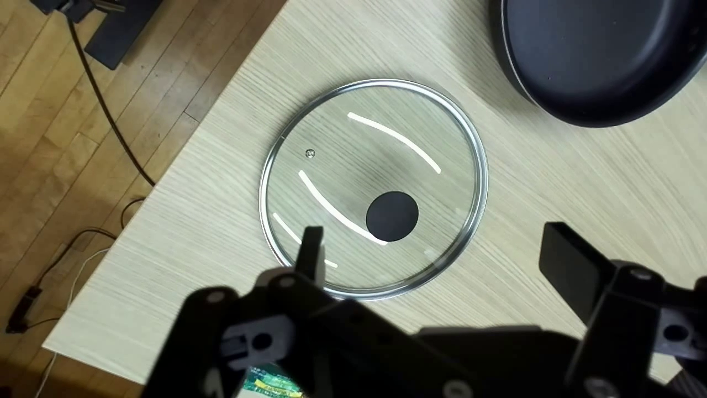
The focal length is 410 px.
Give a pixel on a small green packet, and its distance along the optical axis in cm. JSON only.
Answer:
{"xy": [270, 381], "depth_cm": 52.3}

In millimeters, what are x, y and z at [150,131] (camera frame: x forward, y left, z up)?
(1109, 563, 188)

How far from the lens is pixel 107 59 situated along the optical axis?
0.939 metres

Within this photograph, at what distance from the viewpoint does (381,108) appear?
0.451 metres

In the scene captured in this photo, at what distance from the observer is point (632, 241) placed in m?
0.602

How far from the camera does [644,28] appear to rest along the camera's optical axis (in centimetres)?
48.3

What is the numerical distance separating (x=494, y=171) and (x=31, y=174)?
3.857ft

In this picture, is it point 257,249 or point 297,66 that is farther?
point 257,249

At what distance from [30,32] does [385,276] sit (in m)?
1.035

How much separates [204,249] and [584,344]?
441 millimetres

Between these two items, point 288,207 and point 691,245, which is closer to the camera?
point 288,207

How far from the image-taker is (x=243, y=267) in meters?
0.483

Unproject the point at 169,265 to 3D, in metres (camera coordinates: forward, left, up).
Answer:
(0.462, 0.213, -0.074)

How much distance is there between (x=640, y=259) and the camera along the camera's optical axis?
618mm

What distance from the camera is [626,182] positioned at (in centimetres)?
56.2

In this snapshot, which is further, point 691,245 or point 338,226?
point 691,245

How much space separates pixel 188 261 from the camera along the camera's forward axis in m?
0.465

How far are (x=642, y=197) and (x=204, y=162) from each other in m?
0.588
